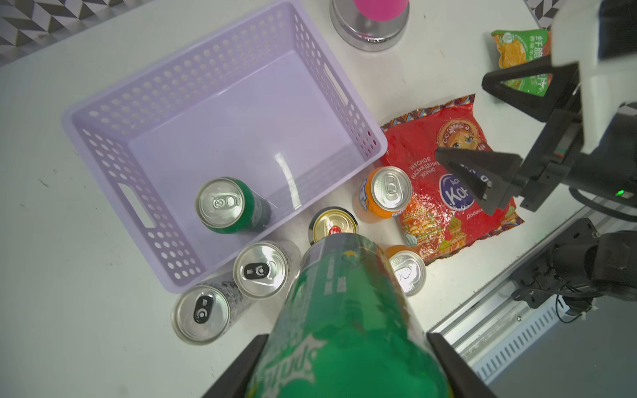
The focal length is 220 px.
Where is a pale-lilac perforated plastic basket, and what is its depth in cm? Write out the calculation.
Position in the image: (103, 144)
Opposite edges: (115, 211), (342, 70)
Span in the image = sqrt((342 - 115)**2 + (211 - 70)**2) = 267 px
Actual span ~ 34.5 cm
Depth = focal length * actual span / span in the image = 220 * 34.5 / 267 = 28.4 cm
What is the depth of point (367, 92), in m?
0.417
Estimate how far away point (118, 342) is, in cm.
33.7
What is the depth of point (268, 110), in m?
0.389
